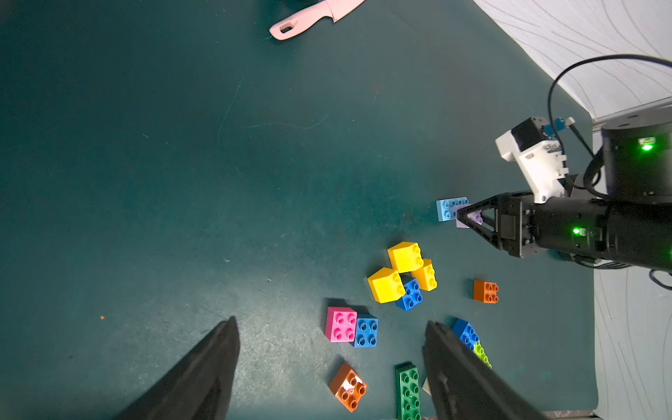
### If the pink knife at [302, 18] is nudged a bit to the right in the camera view, does the horizontal gap between it and the light blue longer brick at [446, 204] shrink?
yes

### To set a block down between the pink knife at [302, 18] and the light blue longer brick at [446, 204] in the image, which side of the light blue longer brick at [446, 204] should it go on, right or left?
left

